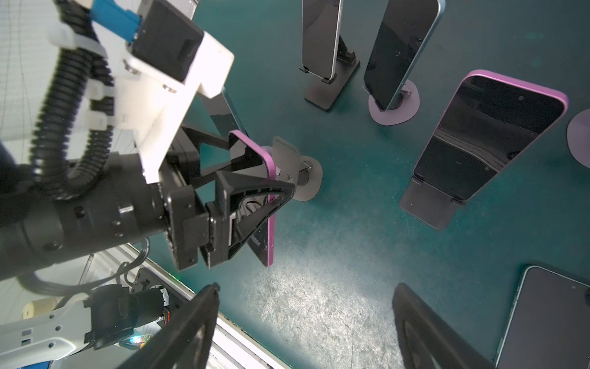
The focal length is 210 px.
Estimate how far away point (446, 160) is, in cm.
23.8
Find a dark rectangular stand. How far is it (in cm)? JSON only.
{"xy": [427, 203], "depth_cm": 31.5}
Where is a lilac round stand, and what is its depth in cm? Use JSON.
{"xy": [390, 117], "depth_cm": 36.6}
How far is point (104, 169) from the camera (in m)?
0.124
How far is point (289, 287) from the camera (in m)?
0.372
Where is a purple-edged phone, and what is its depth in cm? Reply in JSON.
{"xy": [501, 110], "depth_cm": 17.4}
